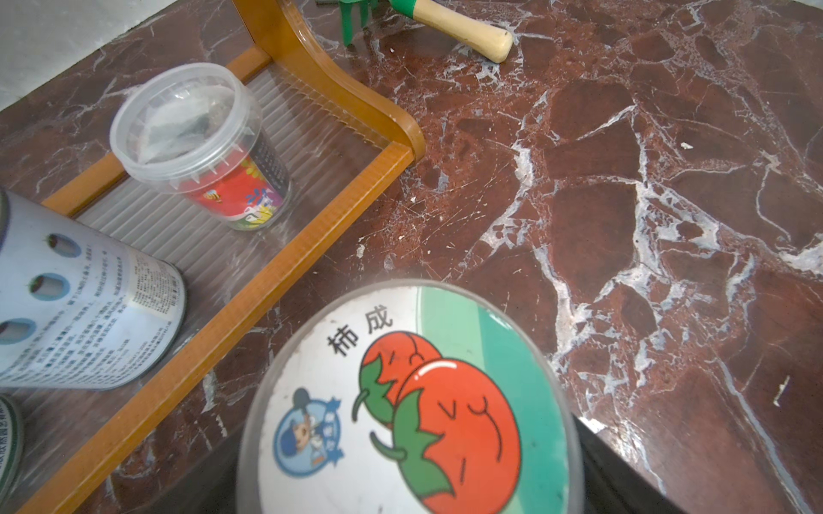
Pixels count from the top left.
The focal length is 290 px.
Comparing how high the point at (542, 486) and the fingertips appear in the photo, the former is lower.
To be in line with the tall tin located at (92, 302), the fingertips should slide 143 millimeters to the left.
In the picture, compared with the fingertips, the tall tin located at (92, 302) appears higher.
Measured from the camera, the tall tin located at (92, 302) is 130 millimeters away.
